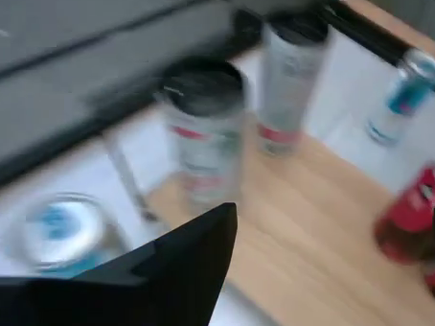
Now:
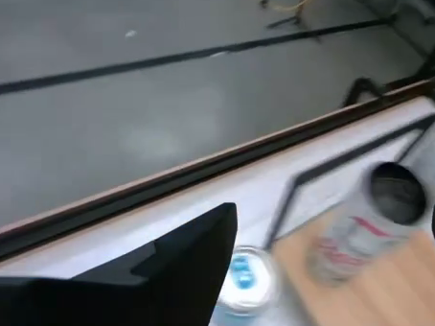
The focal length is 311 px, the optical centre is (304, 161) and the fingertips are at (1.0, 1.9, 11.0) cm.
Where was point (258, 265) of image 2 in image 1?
[79, 210]
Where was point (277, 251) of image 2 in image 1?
[151, 205]
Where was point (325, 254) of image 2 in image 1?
[186, 188]
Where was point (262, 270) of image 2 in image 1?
[84, 215]
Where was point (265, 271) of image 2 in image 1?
[88, 214]
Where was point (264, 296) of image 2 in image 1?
[89, 240]
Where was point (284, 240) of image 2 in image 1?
[155, 192]
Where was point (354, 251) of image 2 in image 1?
[202, 171]
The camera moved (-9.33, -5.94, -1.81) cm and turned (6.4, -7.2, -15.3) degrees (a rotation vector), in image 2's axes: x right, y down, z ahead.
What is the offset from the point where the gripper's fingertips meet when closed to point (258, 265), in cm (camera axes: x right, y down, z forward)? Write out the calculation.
Same point in image 1: (79, 210)
Lens distortion: small
With the camera's turn undone = (79, 210) rotated by (-6.4, 7.2, 15.3) degrees = (122, 188)
Shift in x = 122 - 258 = -136 px
Pixels from centre = 122 - 304 = -182 px
Depth = (focal length × move right - pixels from centre × move ahead) / shift = (311 × (-9.33) - (-182) × (-1.81)) / (-136) = (-2901.63 - 329.42) / (-136) = -3231.05 / (-136) = 23.8 cm
Right of the camera = (x - centre x) × depth / focal length = (258 - 304) × 23.8 / 311 = -3.5 cm
Down from the camera = (y - centre y) × depth / focal length = (265 - 161) × 23.8 / 311 = 8.0 cm
Offset = (right, down, depth) - fingertips = (-3.5, 8.0, 23.8) - (1.0, 1.9, 11.0) = (-4.5, 6.1, 12.8) cm
Between the fingers? no
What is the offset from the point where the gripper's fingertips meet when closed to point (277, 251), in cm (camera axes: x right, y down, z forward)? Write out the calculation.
Same point in image 1: (151, 205)
Lens distortion: small
With the camera's turn undone = (151, 205) rotated by (-6.4, 7.2, 15.3) degrees = (184, 202)
Shift in x = 184 - 277 = -93 px
Pixels from centre = 184 - 304 = -120 px
Depth = (focal length × move right - pixels from centre × move ahead) / shift = (311 × (-9.33) - (-120) × (-1.81)) / (-93) = (-2901.63 - 217.2) / (-93) = -3118.83 / (-93) = 33.5 cm
Right of the camera = (x - centre x) × depth / focal length = (277 - 304) × 33.5 / 311 = -2.9 cm
Down from the camera = (y - centre y) × depth / focal length = (251 - 161) × 33.5 / 311 = 9.7 cm
Offset = (right, down, depth) - fingertips = (-2.9, 9.7, 33.5) - (1.0, 1.9, 11.0) = (-3.9, 7.8, 22.5) cm
Between the fingers? no
